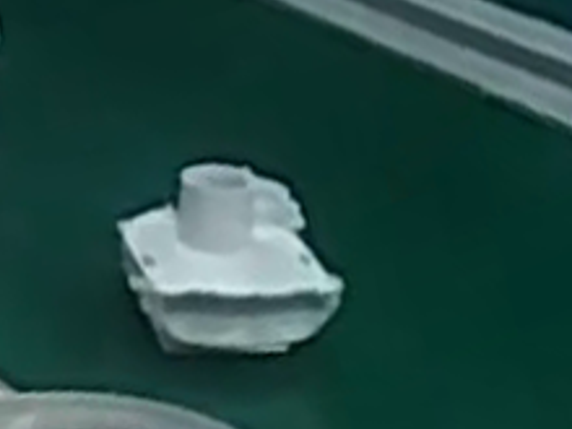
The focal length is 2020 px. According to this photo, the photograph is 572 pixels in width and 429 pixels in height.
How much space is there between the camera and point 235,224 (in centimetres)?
73.7

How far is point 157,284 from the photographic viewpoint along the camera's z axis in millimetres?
698

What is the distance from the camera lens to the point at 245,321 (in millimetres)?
697

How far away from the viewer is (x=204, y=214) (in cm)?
72.7

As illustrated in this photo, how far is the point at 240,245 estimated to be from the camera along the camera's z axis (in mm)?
738

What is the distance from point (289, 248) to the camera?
754 millimetres

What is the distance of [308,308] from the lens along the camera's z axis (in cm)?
70.1

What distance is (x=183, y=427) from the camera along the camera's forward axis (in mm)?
622
